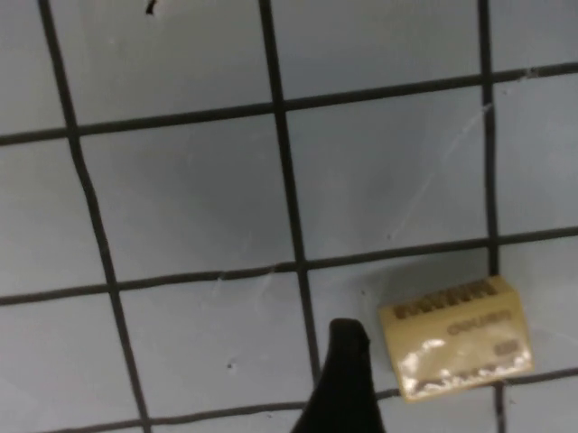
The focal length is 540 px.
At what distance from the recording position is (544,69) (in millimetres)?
134

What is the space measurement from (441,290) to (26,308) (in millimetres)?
111

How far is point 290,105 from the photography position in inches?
5.34

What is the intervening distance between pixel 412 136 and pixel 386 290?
0.041 metres

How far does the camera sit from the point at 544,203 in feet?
0.467

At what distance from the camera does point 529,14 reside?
131mm

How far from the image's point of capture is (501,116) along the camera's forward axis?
137mm

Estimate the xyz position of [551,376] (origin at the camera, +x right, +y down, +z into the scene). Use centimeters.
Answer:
(7.5, 4.3, 15.5)

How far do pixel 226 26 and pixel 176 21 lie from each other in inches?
0.46

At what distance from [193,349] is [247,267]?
0.028m

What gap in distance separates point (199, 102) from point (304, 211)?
38mm

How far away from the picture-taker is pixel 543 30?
0.433ft

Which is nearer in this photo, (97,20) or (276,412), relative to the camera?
(97,20)

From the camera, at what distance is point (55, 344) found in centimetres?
15.0

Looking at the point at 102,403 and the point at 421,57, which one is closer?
the point at 421,57

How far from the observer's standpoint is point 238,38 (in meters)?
0.131

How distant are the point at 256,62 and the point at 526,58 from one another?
0.215 ft

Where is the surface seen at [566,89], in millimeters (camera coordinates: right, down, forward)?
(69, -33, 135)

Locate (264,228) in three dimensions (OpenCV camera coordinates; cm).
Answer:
(-0.6, 0.1, 14.3)

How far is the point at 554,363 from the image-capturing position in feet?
0.503
